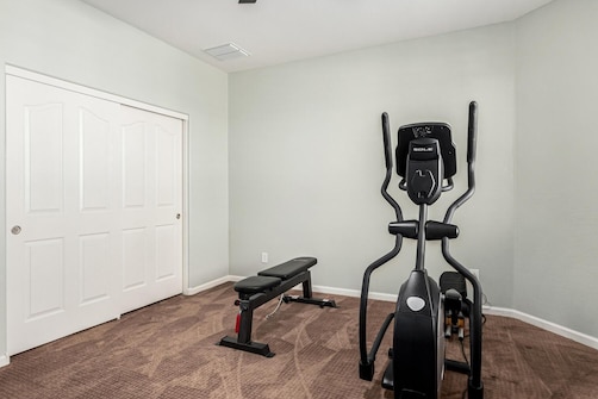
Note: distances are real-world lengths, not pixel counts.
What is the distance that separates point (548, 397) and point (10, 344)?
3.44 metres

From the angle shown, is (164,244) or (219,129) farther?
(219,129)

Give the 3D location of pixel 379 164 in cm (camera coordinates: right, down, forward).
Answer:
(85, -37, 386)

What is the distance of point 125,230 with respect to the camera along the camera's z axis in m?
3.36

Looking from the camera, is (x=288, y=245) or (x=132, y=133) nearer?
(x=132, y=133)

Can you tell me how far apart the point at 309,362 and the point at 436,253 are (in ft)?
6.10

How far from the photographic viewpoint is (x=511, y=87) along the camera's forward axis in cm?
338

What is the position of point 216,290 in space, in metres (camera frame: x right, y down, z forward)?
(-0.99, 1.08, 4.25)

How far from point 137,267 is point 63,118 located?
5.01ft

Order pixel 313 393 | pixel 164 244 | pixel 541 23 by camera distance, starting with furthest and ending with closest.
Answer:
pixel 164 244
pixel 541 23
pixel 313 393

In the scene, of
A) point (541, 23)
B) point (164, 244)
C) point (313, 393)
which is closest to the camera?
point (313, 393)

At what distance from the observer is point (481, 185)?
3.50 meters

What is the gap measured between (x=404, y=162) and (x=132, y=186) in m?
2.54

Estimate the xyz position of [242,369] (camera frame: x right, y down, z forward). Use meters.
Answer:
(-0.37, 1.12, 2.36)

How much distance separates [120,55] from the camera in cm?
321

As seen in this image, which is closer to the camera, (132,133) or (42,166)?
(42,166)

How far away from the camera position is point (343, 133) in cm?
403

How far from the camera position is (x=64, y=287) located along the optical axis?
280 centimetres

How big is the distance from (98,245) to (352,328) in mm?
2304

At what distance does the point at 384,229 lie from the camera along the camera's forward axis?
3.86 m

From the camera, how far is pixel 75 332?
2880 millimetres

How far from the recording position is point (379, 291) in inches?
154

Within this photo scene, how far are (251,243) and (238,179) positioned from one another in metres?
0.84
